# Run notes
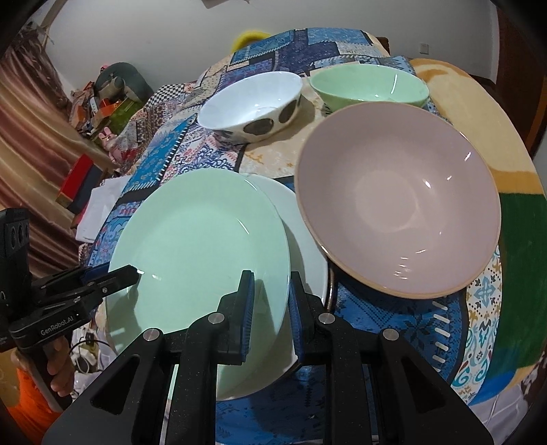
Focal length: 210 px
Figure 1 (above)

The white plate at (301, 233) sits 5.5 in from the camera.
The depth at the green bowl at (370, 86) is 8.4 in.
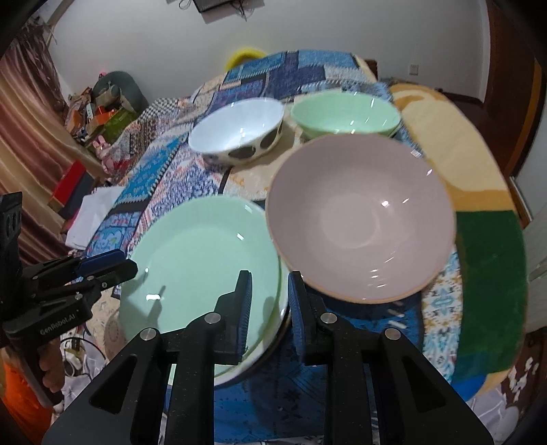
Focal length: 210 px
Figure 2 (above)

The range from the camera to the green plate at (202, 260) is 8.0 in.
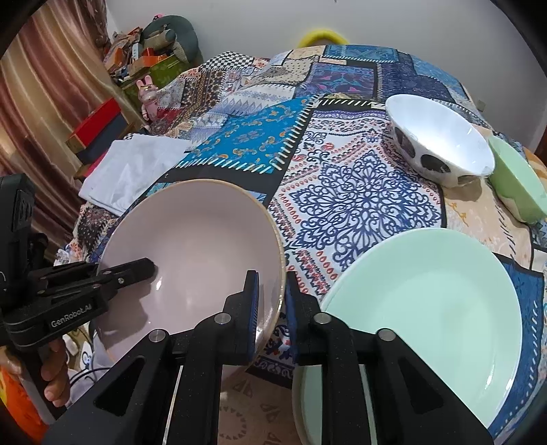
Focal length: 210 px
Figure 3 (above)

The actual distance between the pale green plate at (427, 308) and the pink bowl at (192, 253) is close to 7.4 in.
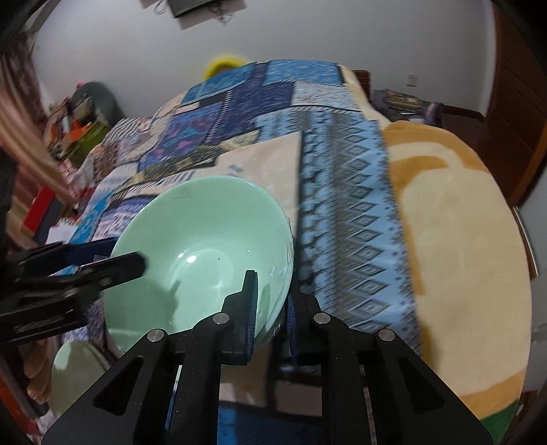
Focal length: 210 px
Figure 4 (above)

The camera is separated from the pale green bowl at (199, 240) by 6.5 in.
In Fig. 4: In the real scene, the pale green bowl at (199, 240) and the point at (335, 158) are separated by 5.5 in, point to point.
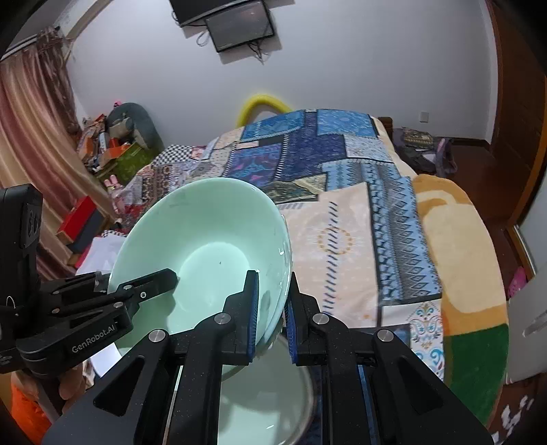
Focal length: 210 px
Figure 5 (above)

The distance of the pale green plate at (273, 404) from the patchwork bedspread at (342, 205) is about 12.0 in.
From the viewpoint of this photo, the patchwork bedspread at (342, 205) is 13.2 in away.
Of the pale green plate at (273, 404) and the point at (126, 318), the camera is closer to the point at (126, 318).
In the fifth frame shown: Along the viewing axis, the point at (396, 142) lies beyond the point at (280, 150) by 18.1 in.
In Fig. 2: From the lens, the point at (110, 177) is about 34.7 in away.
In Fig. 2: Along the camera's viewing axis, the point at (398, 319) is 5.0 in out.
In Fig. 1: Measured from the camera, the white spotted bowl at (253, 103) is 10.9 in away.
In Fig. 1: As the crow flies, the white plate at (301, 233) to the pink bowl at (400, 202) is 3.6 in.
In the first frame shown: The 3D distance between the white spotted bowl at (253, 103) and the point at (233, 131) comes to 4.2 in.
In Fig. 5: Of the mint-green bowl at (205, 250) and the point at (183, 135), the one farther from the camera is the point at (183, 135).
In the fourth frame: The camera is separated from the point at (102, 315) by 6.0 in.
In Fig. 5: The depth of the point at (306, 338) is 2.8 in.
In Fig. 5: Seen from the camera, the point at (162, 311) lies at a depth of 5.8 in.
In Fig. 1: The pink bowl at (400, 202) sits 5.8 in from the camera.
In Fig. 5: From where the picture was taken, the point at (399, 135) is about 43.9 in away.
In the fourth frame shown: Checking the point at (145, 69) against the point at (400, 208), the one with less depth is the point at (400, 208).
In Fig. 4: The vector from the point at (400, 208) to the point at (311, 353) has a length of 5.2 in.
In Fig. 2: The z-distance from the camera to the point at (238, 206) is 8.0 in.
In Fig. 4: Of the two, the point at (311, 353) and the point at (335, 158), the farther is the point at (335, 158).
